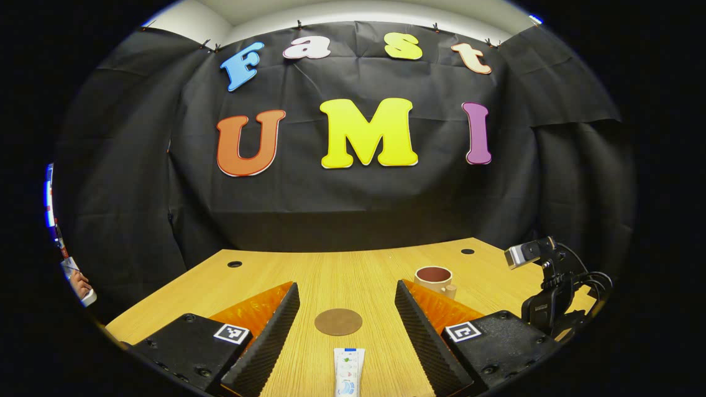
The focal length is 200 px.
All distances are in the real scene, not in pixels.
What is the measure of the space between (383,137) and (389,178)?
0.560 feet

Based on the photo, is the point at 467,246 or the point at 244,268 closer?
the point at 244,268

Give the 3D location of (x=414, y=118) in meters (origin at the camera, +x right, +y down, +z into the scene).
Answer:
(0.239, -0.351, 0.684)

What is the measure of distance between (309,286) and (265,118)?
26.52 inches

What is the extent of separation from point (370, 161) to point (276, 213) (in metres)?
0.390

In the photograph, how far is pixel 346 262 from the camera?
1.956 ft

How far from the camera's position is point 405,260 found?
1.956 ft

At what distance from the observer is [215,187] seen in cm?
63.3

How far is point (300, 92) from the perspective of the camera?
2.168ft

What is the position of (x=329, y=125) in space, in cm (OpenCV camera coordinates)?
(-8.4, -29.7, 66.8)

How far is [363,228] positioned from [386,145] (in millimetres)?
352

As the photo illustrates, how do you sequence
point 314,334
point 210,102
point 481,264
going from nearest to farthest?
point 314,334, point 481,264, point 210,102

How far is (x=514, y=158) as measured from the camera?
0.695 metres

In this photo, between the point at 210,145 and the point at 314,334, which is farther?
the point at 210,145

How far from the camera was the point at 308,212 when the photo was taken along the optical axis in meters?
0.676

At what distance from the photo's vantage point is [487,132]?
0.685 m

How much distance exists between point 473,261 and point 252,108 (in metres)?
1.026

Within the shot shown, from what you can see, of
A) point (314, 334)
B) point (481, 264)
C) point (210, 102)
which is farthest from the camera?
point (210, 102)

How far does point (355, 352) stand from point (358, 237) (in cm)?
49.6

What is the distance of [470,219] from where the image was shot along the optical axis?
73.8cm

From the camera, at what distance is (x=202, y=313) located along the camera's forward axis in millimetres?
263

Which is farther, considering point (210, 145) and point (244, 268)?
point (210, 145)

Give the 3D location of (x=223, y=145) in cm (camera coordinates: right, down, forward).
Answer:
(-50.4, -24.2, 63.3)
